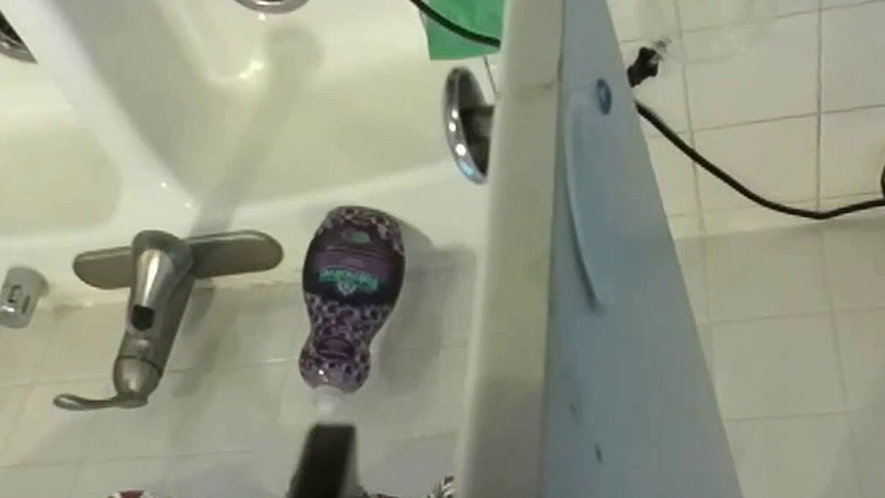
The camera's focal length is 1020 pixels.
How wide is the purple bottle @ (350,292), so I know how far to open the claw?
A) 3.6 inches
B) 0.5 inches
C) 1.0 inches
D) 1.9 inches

A)

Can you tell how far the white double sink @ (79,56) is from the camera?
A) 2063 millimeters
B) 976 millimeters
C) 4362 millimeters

B)

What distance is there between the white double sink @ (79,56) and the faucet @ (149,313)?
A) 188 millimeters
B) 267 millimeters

B)

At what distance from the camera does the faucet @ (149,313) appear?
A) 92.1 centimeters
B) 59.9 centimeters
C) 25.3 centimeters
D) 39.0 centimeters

A)

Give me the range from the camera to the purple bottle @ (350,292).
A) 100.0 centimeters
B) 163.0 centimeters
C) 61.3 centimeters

A)

